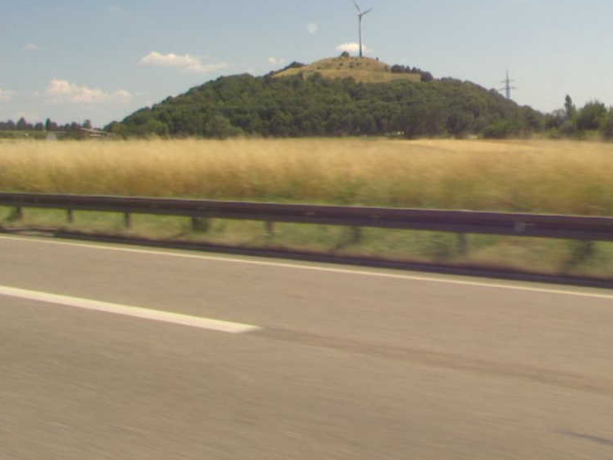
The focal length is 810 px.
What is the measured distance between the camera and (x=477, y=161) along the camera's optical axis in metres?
15.8

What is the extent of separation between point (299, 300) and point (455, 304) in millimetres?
1723

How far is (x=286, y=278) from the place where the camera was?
36.2 ft

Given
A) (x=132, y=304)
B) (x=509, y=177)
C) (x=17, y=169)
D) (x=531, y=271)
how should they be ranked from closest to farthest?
1. (x=132, y=304)
2. (x=531, y=271)
3. (x=509, y=177)
4. (x=17, y=169)

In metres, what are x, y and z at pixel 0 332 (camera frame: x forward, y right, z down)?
(8.06, -2.61, 0.83)

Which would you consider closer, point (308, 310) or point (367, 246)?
point (308, 310)

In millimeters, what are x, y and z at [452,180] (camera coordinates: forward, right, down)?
(15430, 2813, -897)

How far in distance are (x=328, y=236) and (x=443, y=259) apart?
103 inches

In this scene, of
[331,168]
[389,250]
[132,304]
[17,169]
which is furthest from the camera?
[17,169]

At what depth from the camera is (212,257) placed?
44.2ft

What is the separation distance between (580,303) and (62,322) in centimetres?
516

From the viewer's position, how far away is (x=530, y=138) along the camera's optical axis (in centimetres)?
1670

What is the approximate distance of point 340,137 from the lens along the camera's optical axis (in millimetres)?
19897

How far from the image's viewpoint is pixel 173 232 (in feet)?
52.6

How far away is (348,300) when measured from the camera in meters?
9.13

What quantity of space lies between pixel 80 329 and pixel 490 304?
397 centimetres

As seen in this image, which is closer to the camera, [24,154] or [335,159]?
[335,159]

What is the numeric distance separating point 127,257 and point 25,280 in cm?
258

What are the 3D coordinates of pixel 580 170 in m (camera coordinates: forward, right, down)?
(13.73, 4.83, -0.96)

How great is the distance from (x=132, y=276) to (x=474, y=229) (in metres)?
4.59

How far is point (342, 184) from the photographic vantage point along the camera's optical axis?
57.5ft

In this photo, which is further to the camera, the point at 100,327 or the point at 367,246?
the point at 367,246

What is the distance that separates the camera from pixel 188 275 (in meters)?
11.5
